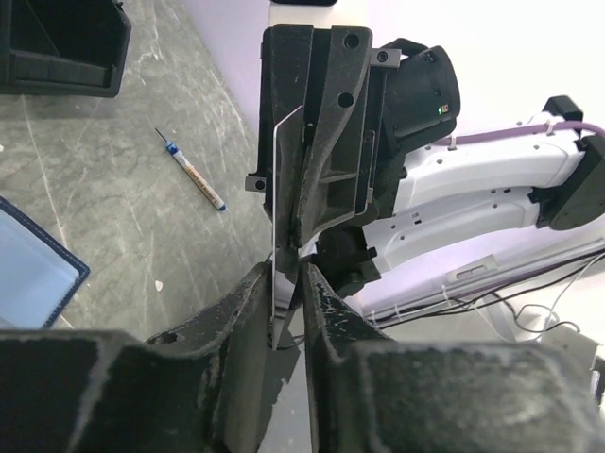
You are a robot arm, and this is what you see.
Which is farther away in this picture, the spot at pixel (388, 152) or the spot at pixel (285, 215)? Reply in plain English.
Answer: the spot at pixel (388, 152)
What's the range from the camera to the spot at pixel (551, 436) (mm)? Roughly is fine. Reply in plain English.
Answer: The depth is 29 mm.
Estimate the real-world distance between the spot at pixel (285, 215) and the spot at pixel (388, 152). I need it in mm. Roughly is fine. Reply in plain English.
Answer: 187 mm
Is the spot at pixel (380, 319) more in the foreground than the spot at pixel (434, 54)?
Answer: No.
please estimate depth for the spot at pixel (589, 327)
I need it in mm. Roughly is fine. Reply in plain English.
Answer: 751 mm or so.
